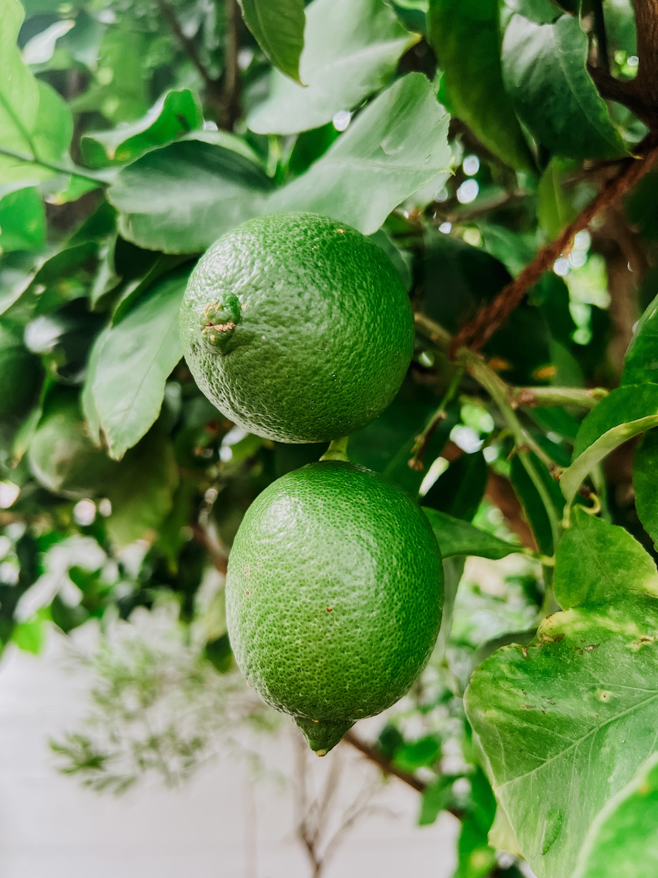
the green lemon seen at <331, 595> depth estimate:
0.208 metres.
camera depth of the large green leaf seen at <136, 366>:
0.263 metres.
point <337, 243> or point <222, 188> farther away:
Point <222, 188>.
